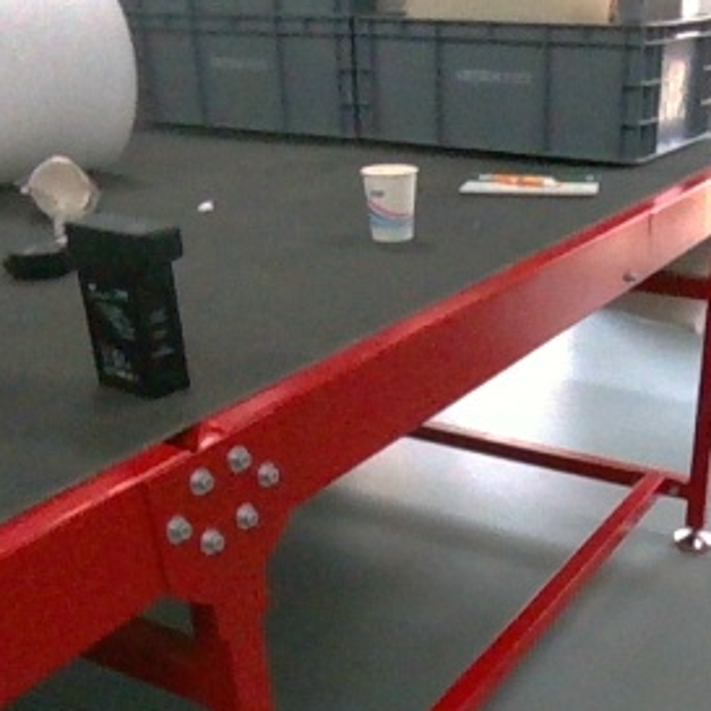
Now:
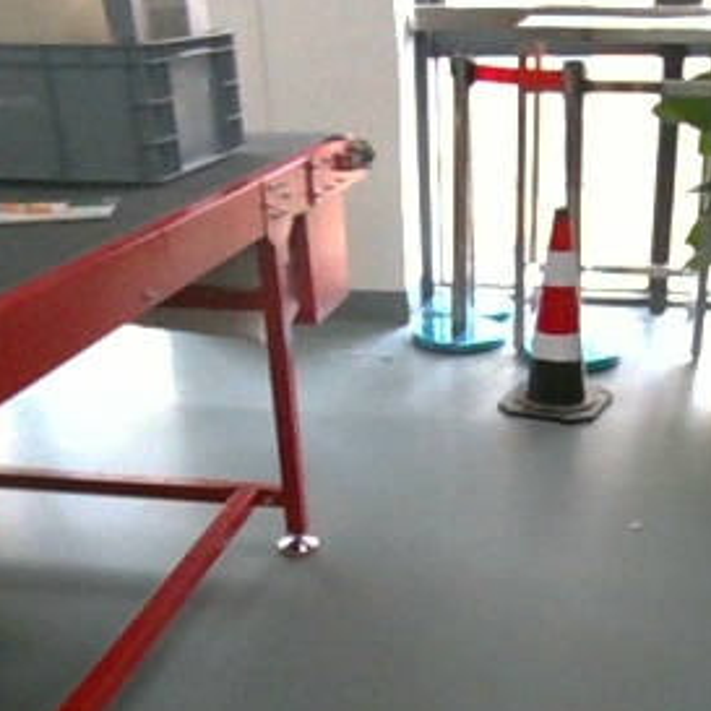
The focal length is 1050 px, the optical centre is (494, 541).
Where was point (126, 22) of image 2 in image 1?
[635, 3]
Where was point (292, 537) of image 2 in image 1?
[689, 531]
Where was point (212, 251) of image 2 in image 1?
[685, 236]
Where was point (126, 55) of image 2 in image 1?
[627, 37]
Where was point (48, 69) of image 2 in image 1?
[551, 47]
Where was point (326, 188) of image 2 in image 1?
out of view
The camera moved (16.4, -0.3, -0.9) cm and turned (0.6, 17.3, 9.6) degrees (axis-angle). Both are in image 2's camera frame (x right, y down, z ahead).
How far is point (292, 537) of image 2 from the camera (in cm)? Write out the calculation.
In image 1: (689, 531)
Lens distortion: small
With the camera's turn undone = (689, 531) rotated by (-0.6, -17.3, -9.6) degrees = (367, 537)
Parallax in x = 367 - 292 = 75 px
Pixels from centre = 367 - 494 = -127 px
Depth = (focal length × move right - pixels from centre × move ahead) / parallax = (1050 × 16.4 - (-127) × (-0.9)) / 75 = (17220 - 114.3) / 75 = 17105.7 / 75 = 228.1 cm
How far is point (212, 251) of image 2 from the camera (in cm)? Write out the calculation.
In image 1: (685, 236)
Lens distortion: small
With the camera's turn undone = (685, 236) rotated by (-0.6, -17.3, -9.6) degrees = (314, 248)
Parallax in x = 314 - 212 = 102 px
Pixels from centre = 314 - 494 = -180 px
Depth = (focal length × move right - pixels from centre × move ahead) / parallax = (1050 × 16.4 - (-180) × (-0.9)) / 102 = (17220 - 162) / 102 = 17058 / 102 = 167.2 cm
